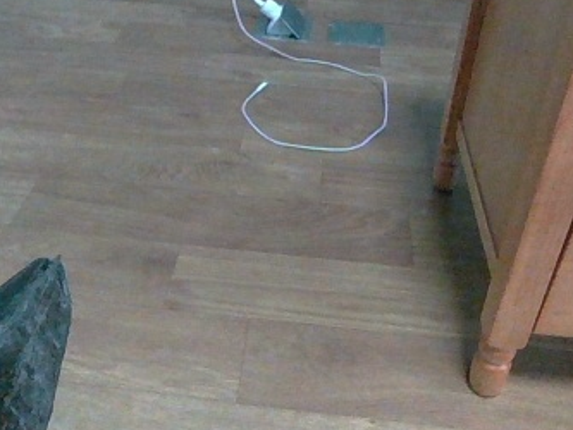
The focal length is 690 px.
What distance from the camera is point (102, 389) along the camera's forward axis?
72.8 centimetres

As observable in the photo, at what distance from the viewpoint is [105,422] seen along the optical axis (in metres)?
0.70

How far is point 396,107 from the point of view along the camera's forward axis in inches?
47.16

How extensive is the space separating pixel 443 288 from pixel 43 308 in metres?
0.81

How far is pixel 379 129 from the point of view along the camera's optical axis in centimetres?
114.0

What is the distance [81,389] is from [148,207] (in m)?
0.30

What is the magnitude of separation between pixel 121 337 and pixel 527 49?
1.718 feet

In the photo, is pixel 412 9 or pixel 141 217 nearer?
pixel 141 217

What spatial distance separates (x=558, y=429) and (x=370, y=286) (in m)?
0.26

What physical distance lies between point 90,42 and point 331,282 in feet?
2.57

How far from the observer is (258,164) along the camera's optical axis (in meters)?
1.05

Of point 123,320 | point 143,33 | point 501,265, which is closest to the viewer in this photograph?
point 501,265

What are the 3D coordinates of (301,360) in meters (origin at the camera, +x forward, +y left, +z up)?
(0.770, -0.017, -0.158)

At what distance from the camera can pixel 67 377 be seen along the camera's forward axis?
2.422 feet

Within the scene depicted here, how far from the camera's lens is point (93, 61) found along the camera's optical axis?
4.215 ft

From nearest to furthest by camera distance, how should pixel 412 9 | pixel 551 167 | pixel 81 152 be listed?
pixel 551 167 < pixel 81 152 < pixel 412 9

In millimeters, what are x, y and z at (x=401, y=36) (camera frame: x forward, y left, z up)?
(1428, -243, 376)

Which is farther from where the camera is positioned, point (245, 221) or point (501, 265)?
point (245, 221)

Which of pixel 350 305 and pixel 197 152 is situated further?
pixel 197 152

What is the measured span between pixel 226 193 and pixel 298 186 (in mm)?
107

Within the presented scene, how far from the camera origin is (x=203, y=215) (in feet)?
3.13

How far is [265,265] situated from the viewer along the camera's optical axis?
88.6cm

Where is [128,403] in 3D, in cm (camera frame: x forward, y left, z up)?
(71.7, 16.2, -19.1)
